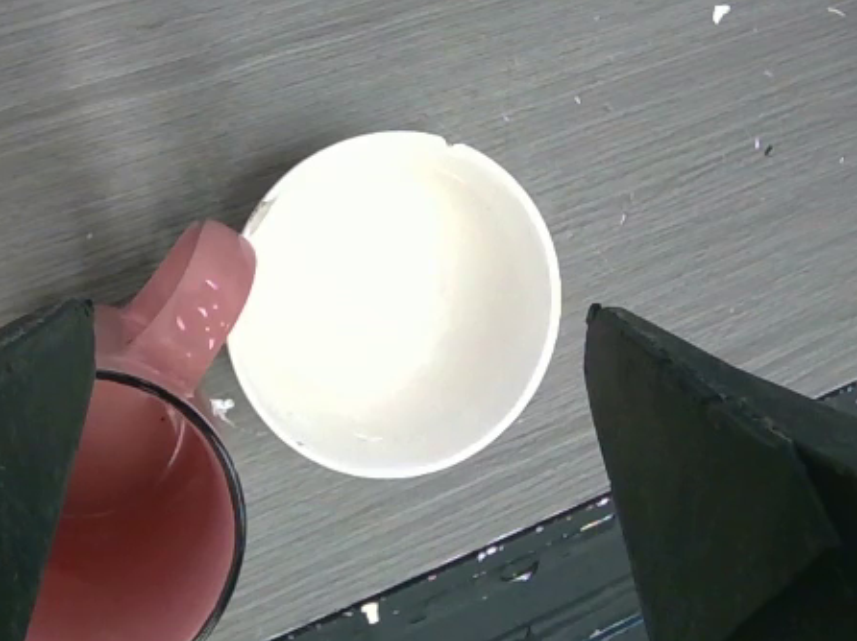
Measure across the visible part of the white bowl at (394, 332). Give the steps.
Real size: about 11.4 cm
Opposite edges: (374, 476), (421, 134)
Size in the image = sqrt((421 - 374)^2 + (476 - 134)^2) = 345 px
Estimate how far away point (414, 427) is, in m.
0.294
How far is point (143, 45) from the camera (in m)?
0.310
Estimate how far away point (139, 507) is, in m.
0.292
